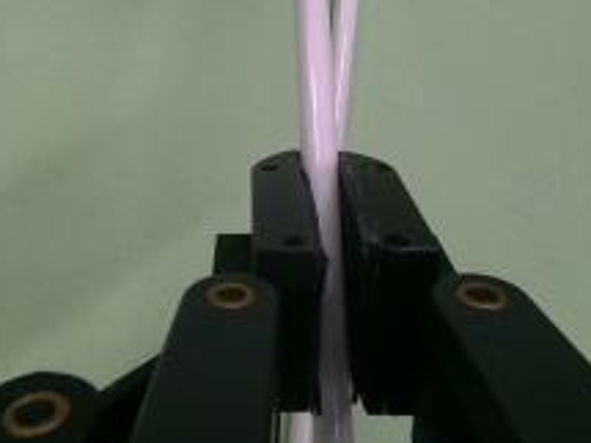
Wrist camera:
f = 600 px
depth of the point at (193,92) relative to the point at (251,331), how much more
About 90 mm.
Please give distance of the point at (515,254) from the point at (251,331).
About 144 mm.
So how far away from us is the point at (515,254) in this picture?
About 191 mm.
depth from camera for the point at (114,246)
About 137 mm.
Please tell me the depth of the point at (476,125) as seen from the camera.
About 199 mm.
